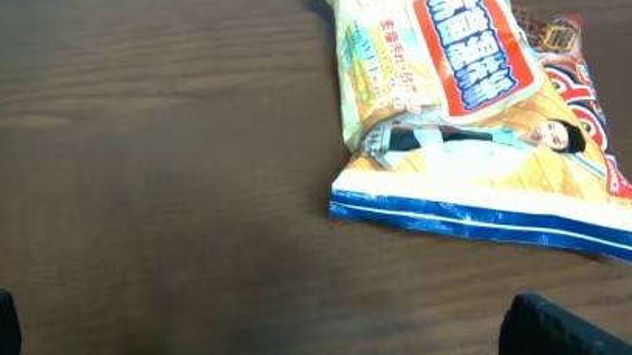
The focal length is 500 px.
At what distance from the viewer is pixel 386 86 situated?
10.91 inches

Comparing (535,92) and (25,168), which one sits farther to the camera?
(25,168)

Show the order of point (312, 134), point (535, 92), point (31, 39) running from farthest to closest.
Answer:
point (31, 39)
point (312, 134)
point (535, 92)

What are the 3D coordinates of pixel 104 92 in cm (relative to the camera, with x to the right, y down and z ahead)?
(-13.5, -5.4, 30.4)

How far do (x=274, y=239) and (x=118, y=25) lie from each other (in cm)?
21.0

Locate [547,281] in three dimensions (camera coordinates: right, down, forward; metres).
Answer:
(0.104, 0.047, 0.246)

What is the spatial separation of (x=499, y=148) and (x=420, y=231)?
0.195 ft

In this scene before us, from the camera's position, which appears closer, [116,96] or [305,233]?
[305,233]

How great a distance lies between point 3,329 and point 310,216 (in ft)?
0.583

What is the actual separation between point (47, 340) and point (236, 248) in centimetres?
9.2

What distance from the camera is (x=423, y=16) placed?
0.927 ft

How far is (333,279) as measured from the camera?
0.239 meters

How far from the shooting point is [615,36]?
36.4 centimetres

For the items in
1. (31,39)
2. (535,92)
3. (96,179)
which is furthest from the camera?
(31,39)

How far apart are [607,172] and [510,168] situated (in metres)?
0.040

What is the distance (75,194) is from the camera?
25.6 cm

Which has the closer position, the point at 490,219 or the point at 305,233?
the point at 490,219

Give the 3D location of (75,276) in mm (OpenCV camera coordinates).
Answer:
(-114, 47, 229)

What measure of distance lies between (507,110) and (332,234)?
10.2cm

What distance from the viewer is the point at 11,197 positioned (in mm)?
252

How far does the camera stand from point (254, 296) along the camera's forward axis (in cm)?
23.1

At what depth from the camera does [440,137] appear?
230 mm

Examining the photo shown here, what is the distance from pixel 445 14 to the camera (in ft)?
0.915
